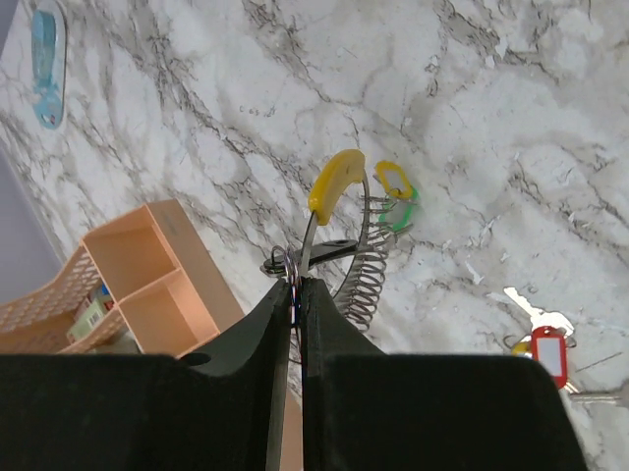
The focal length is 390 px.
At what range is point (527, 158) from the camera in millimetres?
263

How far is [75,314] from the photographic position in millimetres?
595

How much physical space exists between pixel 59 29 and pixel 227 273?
1.282 feet

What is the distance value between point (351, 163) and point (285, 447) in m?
0.124

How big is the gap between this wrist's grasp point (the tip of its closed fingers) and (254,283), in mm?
274

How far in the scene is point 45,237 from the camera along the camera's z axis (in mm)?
636

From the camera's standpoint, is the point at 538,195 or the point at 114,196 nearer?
the point at 538,195

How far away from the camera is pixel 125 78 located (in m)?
0.452

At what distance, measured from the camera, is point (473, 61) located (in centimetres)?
26.8

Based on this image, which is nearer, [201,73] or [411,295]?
[411,295]

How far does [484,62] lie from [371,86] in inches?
3.32

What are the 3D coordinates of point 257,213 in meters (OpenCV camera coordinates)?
(-0.061, -0.028, 0.393)

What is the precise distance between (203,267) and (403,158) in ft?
0.811

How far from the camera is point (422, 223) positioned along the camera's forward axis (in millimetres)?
310

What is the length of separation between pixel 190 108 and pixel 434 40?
0.259m

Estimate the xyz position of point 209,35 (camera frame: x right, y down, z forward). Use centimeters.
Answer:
(-10.7, -20.2, 37.7)

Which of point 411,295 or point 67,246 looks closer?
point 411,295

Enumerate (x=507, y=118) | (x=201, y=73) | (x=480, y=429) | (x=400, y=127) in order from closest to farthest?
(x=480, y=429), (x=507, y=118), (x=400, y=127), (x=201, y=73)

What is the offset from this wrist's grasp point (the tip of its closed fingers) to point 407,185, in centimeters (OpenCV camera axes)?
(7.9, -6.2, 16.0)

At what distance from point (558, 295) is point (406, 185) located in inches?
5.34

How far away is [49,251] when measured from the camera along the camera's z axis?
63.4 centimetres

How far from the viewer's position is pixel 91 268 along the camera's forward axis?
49.1cm

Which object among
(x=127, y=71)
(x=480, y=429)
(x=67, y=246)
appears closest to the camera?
(x=480, y=429)

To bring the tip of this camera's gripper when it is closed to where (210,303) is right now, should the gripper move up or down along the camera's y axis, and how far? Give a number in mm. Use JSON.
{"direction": "down", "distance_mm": 48}

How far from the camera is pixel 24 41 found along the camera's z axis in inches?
21.41

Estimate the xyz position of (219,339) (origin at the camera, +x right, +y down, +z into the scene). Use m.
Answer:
(-0.023, 0.023, 0.088)

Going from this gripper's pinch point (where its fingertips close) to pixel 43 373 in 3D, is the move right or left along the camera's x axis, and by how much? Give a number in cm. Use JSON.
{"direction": "left", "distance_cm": 1.6}
